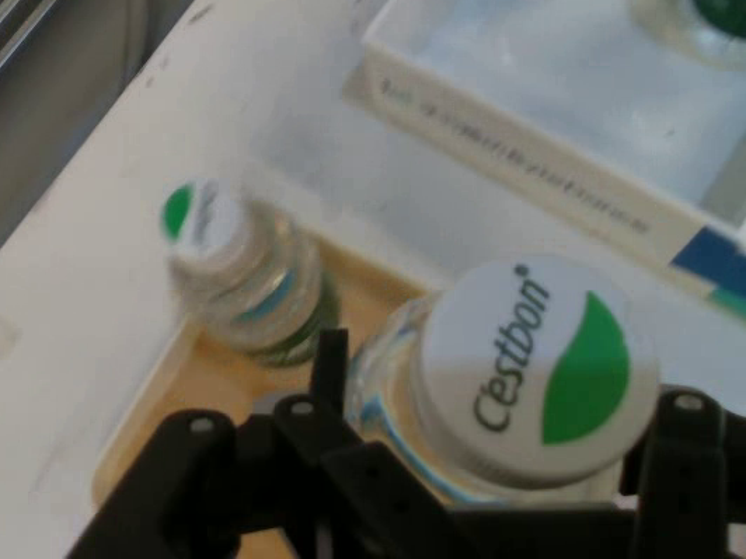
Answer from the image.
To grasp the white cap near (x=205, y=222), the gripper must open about 2.8 cm.
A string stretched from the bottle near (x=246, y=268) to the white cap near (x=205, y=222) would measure 2.9 cm.
